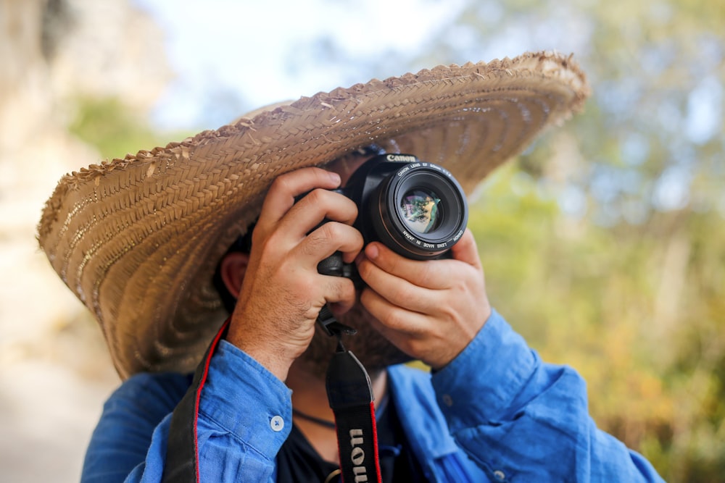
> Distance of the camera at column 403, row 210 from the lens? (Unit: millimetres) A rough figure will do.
About 639 millimetres from the camera.
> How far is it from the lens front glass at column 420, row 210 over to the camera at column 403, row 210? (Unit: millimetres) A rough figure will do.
17 millimetres or so.
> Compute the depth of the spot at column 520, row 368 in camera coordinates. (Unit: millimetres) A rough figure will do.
Roughly 663 millimetres.
